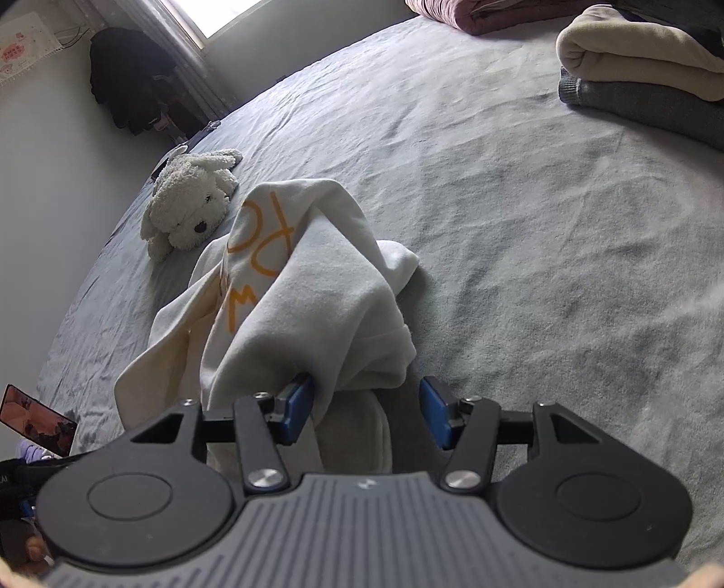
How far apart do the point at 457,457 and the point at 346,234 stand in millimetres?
132

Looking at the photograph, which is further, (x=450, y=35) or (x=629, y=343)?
(x=450, y=35)

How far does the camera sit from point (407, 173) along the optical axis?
1.000 feet

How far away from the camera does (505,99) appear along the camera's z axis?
0.308 m

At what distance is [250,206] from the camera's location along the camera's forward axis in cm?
17.2

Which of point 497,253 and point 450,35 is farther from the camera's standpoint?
point 450,35

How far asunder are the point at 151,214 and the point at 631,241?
563 mm

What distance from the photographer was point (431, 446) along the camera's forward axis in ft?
0.498

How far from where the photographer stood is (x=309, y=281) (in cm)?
14.2

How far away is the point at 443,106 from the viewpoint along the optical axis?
36.2 cm

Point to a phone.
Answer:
(36, 421)

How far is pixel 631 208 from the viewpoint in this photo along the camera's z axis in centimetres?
17.0

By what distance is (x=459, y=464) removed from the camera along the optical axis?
0.198ft

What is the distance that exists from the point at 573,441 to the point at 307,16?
8.060 ft

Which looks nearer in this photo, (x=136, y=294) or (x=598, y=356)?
(x=598, y=356)

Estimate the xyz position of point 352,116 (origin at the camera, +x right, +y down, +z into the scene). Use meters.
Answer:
(-0.018, -0.287, 0.470)

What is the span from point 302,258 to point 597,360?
0.154 metres

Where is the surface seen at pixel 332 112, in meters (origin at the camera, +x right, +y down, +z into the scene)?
(-0.056, -0.332, 0.528)
